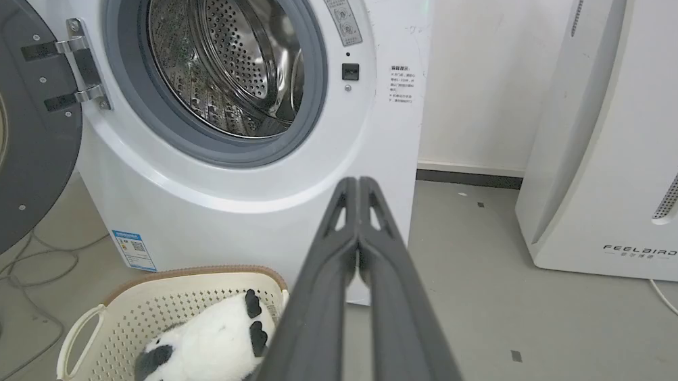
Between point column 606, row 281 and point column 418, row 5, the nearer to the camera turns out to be point column 418, row 5.
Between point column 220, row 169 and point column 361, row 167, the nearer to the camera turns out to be point column 361, row 167.
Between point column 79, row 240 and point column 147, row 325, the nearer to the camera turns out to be point column 147, row 325.
